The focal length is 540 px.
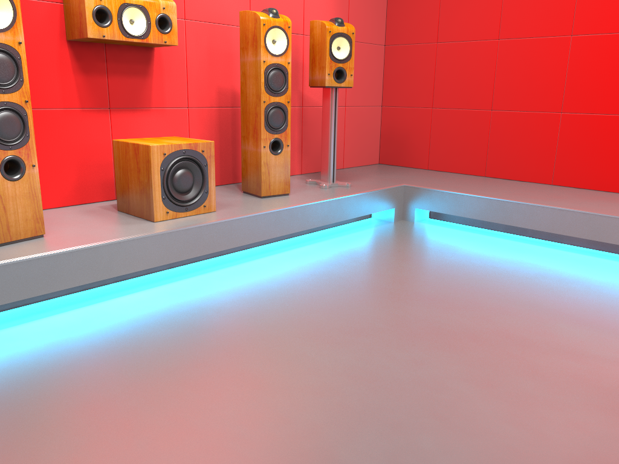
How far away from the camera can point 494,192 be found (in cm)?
347

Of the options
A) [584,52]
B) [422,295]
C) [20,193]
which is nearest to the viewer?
[20,193]

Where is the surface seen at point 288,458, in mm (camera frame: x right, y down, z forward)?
(-50, 544, 1285)

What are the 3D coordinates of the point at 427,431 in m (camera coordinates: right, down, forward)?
(0.31, 0.52, 1.40)

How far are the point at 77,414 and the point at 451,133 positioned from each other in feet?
11.7

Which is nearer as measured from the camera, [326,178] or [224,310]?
[224,310]

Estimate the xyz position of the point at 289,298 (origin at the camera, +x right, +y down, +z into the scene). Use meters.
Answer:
(-0.08, 0.28, 2.29)

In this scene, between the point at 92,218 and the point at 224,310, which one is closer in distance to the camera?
the point at 224,310

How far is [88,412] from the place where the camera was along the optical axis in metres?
1.45

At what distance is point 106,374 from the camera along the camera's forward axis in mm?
1651

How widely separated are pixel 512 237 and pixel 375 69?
1947mm

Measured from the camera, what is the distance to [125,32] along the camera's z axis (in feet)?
8.62

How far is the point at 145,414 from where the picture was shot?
145 cm

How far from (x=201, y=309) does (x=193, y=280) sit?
1.16 feet

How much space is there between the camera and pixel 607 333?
2.00 m

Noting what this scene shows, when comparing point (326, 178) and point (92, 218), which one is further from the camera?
point (326, 178)

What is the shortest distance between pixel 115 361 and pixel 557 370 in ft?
4.68

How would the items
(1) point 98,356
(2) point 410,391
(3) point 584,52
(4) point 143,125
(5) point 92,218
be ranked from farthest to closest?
(3) point 584,52 > (4) point 143,125 > (5) point 92,218 > (1) point 98,356 > (2) point 410,391

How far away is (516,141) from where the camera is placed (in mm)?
3916

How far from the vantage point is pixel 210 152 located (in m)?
2.66

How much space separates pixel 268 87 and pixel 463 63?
1.85 m

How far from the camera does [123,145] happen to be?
258 centimetres

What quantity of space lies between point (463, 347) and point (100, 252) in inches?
56.7
